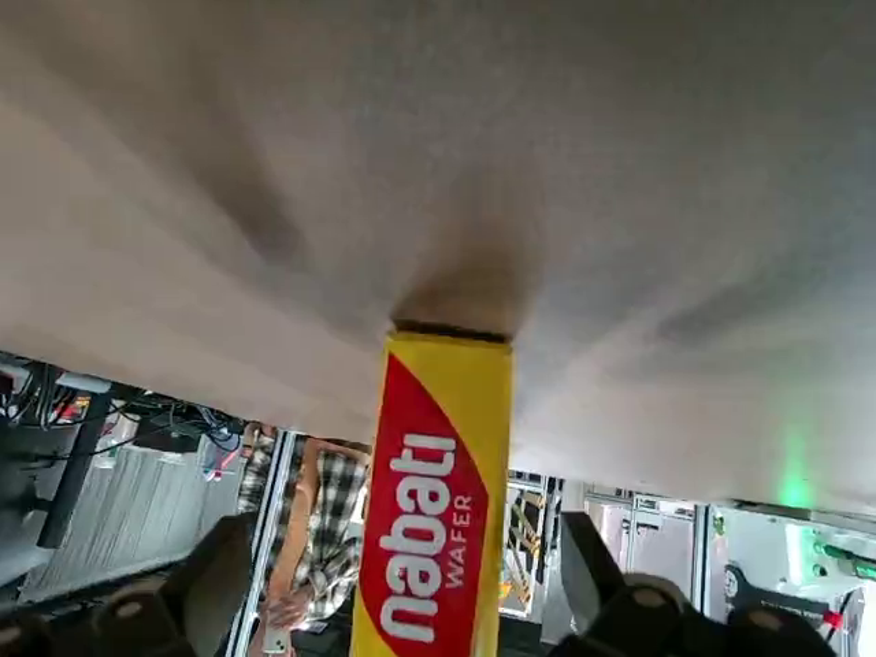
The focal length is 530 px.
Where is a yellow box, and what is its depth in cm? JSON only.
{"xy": [427, 594], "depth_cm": 12.5}
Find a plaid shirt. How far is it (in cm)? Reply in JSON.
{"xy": [330, 560], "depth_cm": 190.6}
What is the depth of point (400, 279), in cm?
11.9
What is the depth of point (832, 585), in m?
0.68
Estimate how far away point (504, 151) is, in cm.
6.6
